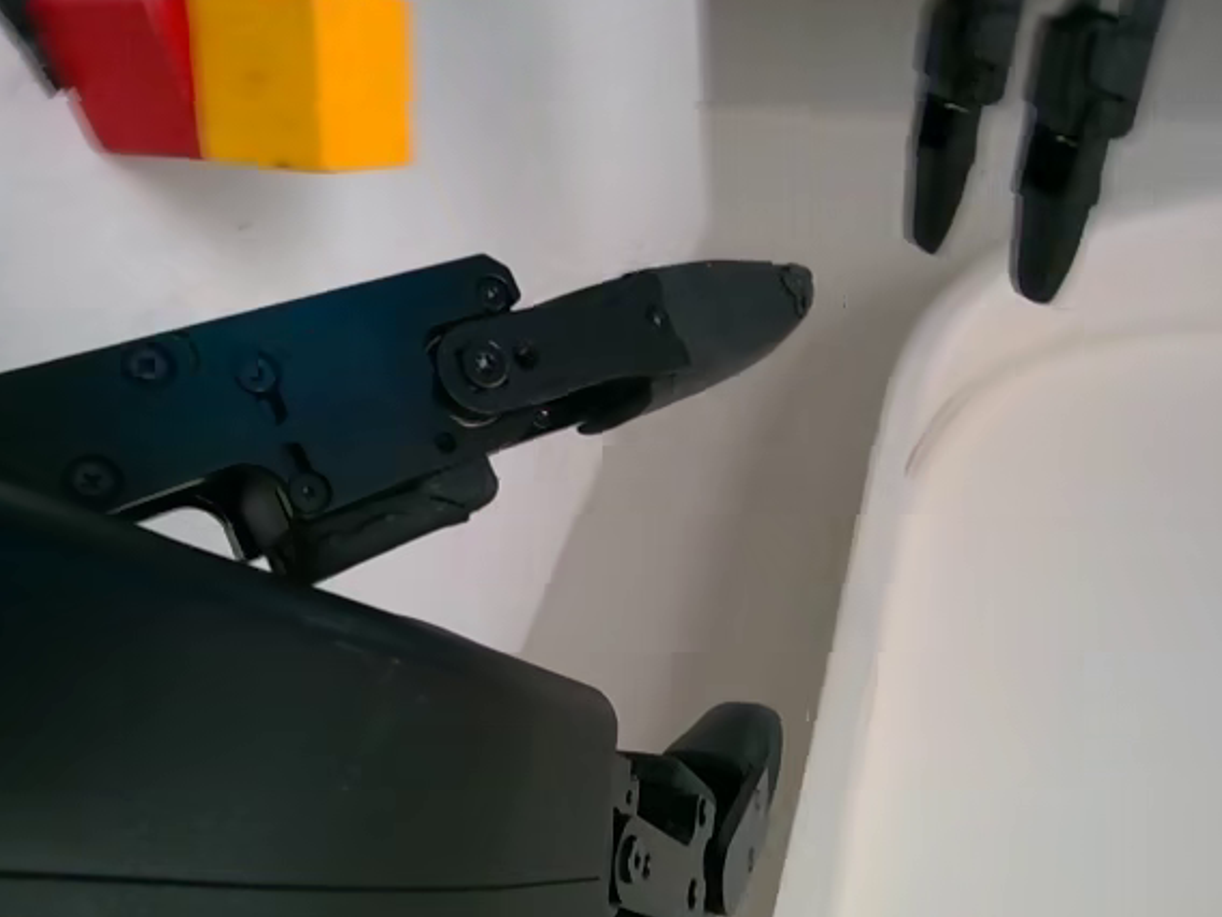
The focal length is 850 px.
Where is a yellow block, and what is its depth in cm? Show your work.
Location: (302, 74)
Edge pixels: (196, 75), (409, 75)
Span in pixels = 409 - 196 = 213 px
Physical span ≈ 6.3 cm
Depth = focal length · physical span / span in pixels = 850 · 6.3 / 213 = 25.1 cm
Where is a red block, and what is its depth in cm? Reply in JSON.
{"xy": [115, 61], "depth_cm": 25.5}
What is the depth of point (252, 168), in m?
0.355
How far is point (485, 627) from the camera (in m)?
0.691
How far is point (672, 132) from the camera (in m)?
0.834
